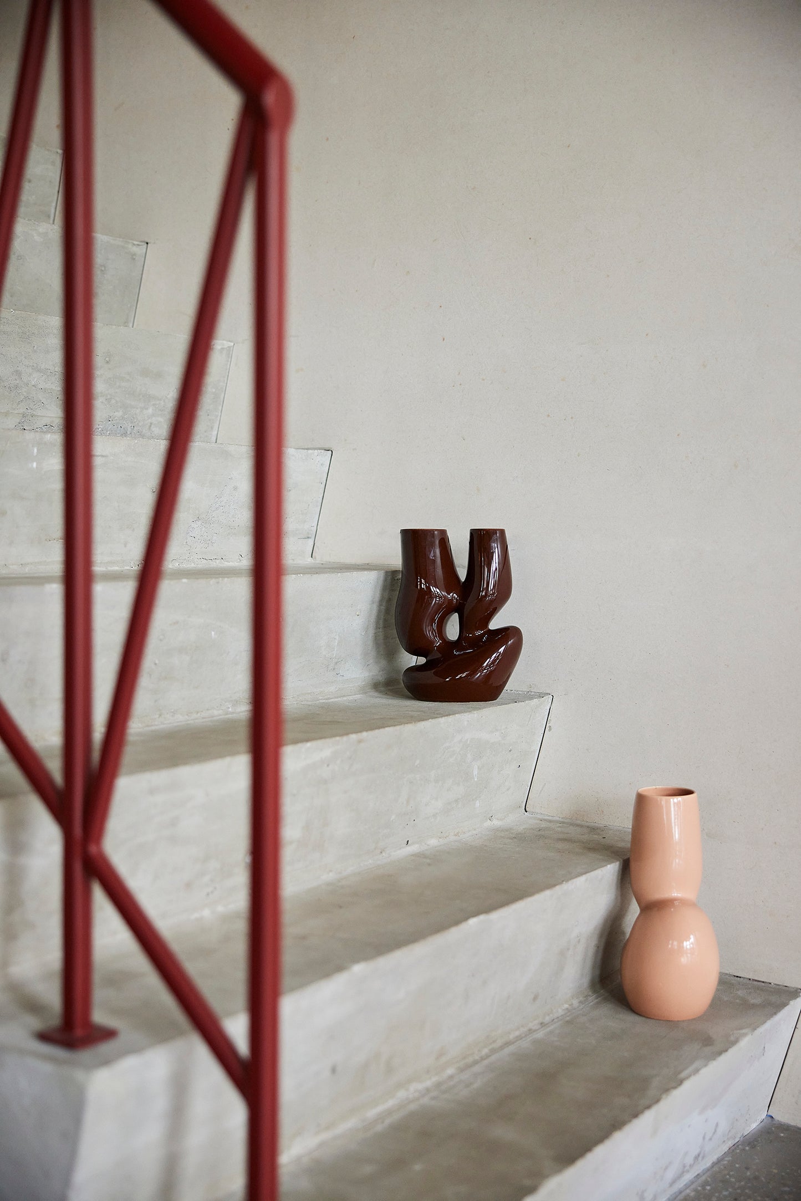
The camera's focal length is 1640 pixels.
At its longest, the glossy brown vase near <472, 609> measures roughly 25 cm.
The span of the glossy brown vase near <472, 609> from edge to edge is 17 cm.
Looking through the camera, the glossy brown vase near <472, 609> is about 239 cm away.
